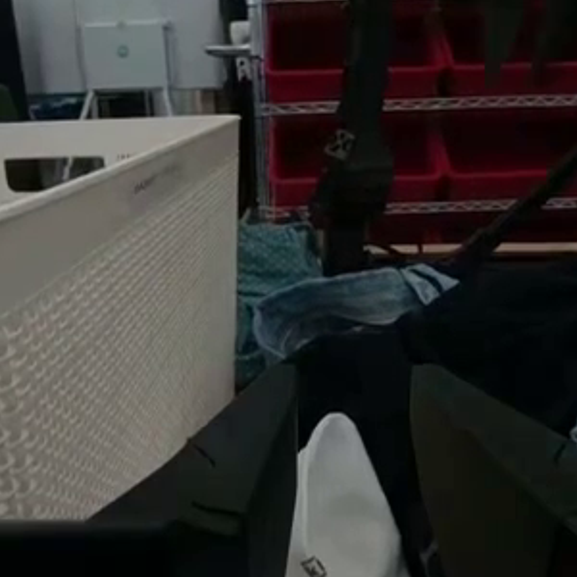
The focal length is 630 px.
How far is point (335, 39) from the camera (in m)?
2.054
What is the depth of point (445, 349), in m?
0.346
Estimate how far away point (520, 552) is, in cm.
6.7
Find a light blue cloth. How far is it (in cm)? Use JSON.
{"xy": [327, 306], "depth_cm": 47.7}
